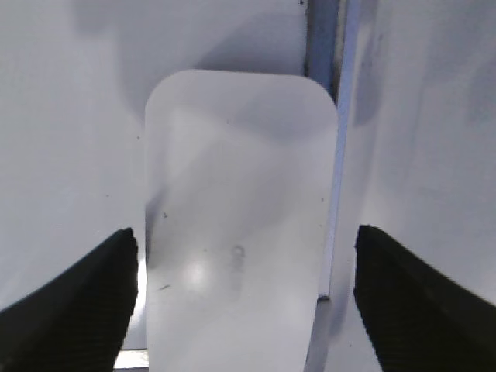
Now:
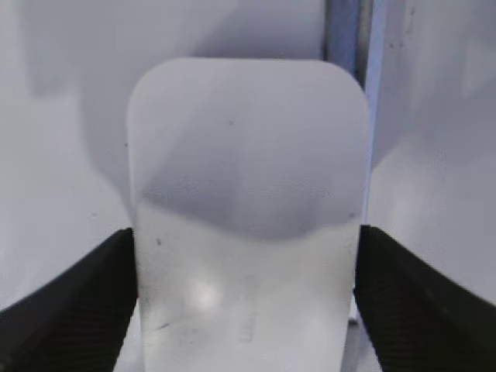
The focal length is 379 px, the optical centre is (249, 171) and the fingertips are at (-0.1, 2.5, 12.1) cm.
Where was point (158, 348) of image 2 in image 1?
[160, 306]
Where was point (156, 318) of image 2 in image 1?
[159, 280]
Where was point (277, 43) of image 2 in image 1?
[266, 59]
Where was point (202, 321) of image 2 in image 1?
[197, 284]
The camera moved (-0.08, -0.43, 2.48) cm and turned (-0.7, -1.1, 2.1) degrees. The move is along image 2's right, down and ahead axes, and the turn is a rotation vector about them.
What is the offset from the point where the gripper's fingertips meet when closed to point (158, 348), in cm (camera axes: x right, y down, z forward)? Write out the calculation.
Match in image 1: (160, 306)
Lens distortion: small
With the camera's turn undone = (160, 306) rotated by (0.7, 1.1, -2.1) degrees = (173, 303)
Shift in y = 303 − 348 = -45 px
Pixels from centre = 303 − 171 = 132 px
Depth = (focal length × move down − pixels from centre × move ahead) ÷ shift = (379 × (-0.43) − 132 × 2.48) ÷ (-45) = (-162.97 − 327.36) ÷ (-45) = -490.33 ÷ (-45) = 10.9 cm
Right of the camera = (x − centre x) × depth ÷ focal length = (158 − 249) × 10.9 ÷ 379 = -2.6 cm
Down from the camera = (y − centre y) × depth ÷ focal length = (348 − 171) × 10.9 ÷ 379 = 5.1 cm
Offset = (right, down, depth) − fingertips = (-2.6, 5.1, 10.9) − (-0.1, 2.5, 12.1) = (-2.5, 2.6, -1.2) cm
If I closed now, would that point be between the fingertips? maybe
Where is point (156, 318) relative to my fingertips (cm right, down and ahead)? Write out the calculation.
Match in image 1: (159, 280)
Lens distortion: small
With the camera's turn undone = (159, 280) rotated by (0.7, 1.1, -2.1) degrees = (171, 278)
Shift in y = 278 − 318 = -40 px
Pixels from centre = 278 − 171 = 107 px
Depth = (focal length × move down − pixels from centre × move ahead) ÷ shift = (379 × (-0.43) − 107 × 2.48) ÷ (-40) = (-162.97 − 265.36) ÷ (-40) = -428.33 ÷ (-40) = 10.7 cm
Right of the camera = (x − centre x) × depth ÷ focal length = (156 − 249) × 10.7 ÷ 379 = -2.6 cm
Down from the camera = (y − centre y) × depth ÷ focal length = (318 − 171) × 10.7 ÷ 379 = 4.2 cm
Offset = (right, down, depth) − fingertips = (-2.6, 4.2, 10.7) − (-0.1, 2.5, 12.1) = (-2.5, 1.7, -1.4) cm
If I closed now, would that point be between the fingertips? maybe
